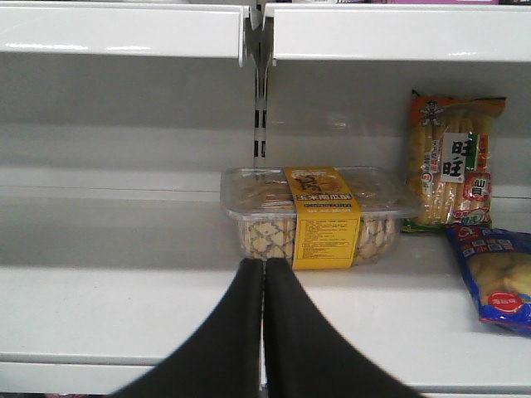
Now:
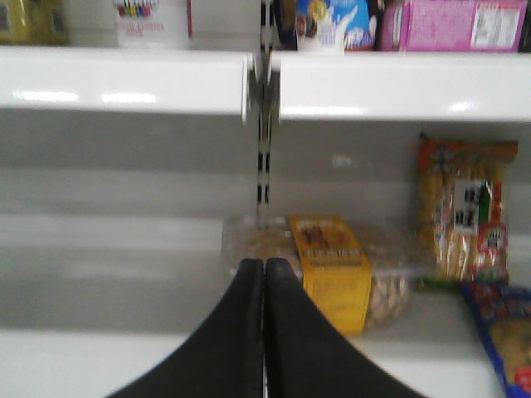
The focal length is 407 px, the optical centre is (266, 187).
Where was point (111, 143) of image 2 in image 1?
[113, 100]
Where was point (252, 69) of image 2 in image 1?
[248, 17]
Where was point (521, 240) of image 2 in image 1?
[504, 189]
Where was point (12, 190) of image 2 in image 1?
[20, 147]
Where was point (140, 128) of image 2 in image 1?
[141, 85]
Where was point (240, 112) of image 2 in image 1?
[237, 56]
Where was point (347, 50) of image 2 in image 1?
[339, 3]
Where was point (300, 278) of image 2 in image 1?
[294, 218]
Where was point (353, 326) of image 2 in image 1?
[343, 260]
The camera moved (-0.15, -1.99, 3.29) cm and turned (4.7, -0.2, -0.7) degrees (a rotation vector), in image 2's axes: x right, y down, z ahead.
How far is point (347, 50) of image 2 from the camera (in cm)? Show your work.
Same point in image 1: (339, 3)
Lens distortion: small
Without the rotation = (339, 3) rotated by (-4.7, 0.2, 0.7) degrees = (340, 43)
Shift in x = 340 - 347 = -7 px, too small to triangulate
Depth by eye ~ 33.3 cm
